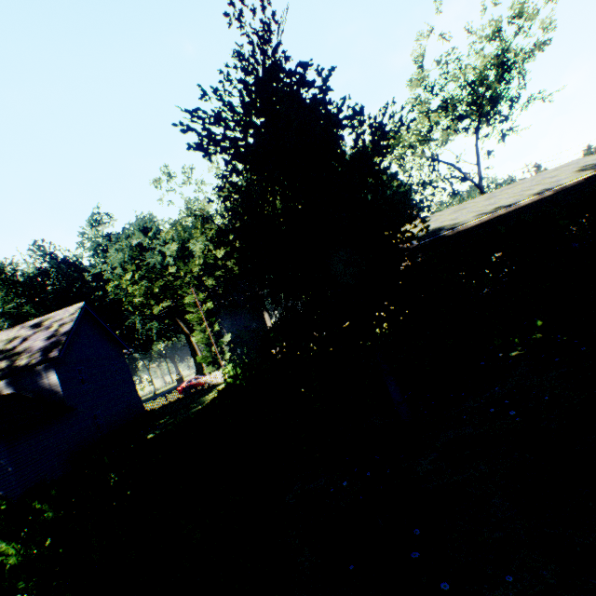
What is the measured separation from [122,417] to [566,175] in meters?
38.1

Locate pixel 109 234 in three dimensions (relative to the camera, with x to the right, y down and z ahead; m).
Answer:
(-37.77, -12.78, 59.69)

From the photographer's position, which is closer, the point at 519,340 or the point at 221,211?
the point at 519,340

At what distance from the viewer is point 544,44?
29.1 m

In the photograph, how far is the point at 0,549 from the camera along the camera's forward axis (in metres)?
5.72

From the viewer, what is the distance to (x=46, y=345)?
67.6 feet

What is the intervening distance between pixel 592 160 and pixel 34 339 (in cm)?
4390

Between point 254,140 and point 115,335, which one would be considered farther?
point 115,335

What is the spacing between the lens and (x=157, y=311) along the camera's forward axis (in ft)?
181

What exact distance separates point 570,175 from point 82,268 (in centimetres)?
7136

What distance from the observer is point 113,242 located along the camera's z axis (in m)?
57.0

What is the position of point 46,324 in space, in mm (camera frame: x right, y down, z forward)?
(-19561, 2061, 23141)

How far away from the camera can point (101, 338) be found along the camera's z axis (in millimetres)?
26266

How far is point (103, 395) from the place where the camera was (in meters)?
23.4

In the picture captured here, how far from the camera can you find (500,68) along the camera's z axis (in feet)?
104

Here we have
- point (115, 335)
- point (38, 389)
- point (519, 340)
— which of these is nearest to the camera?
point (519, 340)

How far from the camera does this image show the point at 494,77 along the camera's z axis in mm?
29703

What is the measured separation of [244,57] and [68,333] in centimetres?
2270

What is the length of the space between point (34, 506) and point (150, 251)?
5857cm

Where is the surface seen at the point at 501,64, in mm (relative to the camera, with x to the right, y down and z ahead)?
(20516, -23521, 30047)

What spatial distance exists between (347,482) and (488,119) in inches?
1820

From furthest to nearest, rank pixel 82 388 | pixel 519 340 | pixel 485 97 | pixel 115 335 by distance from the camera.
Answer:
pixel 485 97
pixel 115 335
pixel 82 388
pixel 519 340

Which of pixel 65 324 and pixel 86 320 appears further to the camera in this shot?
pixel 86 320
